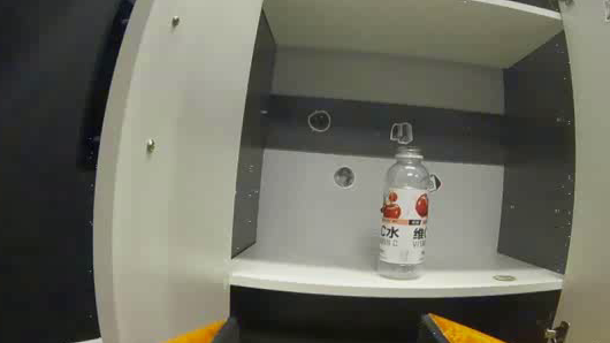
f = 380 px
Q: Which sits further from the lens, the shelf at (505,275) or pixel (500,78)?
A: pixel (500,78)
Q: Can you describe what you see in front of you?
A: I'm facing an open cabinet with white shelves and dark grey inner sides. A clear bottle with a label stands on a shelf, and there are round holes in the back panel. The orange and black tips of my gripper show at the bottom edge.
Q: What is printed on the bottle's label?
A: It has red round shapes and dark lettering, including Chinese characters, on a white background.
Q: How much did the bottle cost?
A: I can't tell from the photo.
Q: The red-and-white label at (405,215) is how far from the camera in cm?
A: 44.5
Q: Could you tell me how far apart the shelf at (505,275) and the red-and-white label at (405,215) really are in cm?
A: 19.1
